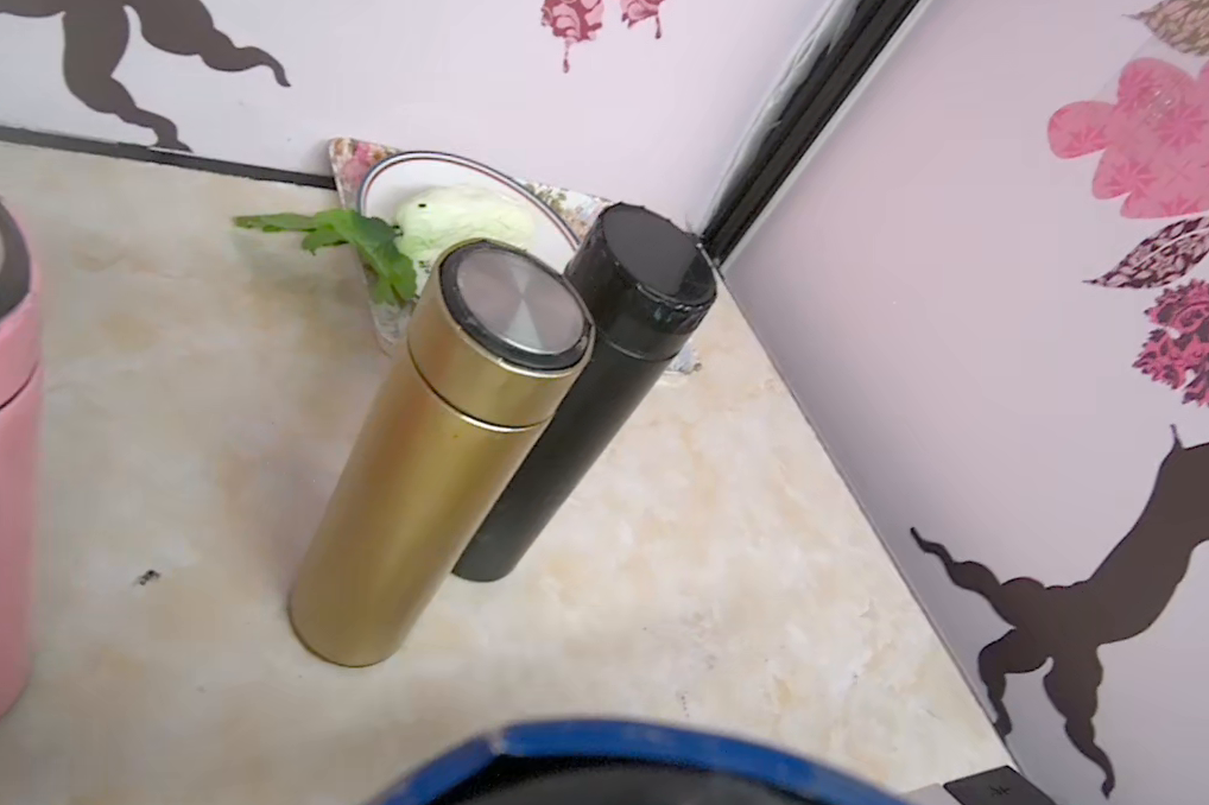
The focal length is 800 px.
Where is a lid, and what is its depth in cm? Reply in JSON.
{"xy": [638, 270], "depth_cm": 33.8}
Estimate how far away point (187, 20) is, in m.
0.521
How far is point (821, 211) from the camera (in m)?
0.842
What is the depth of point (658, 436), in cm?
65.4
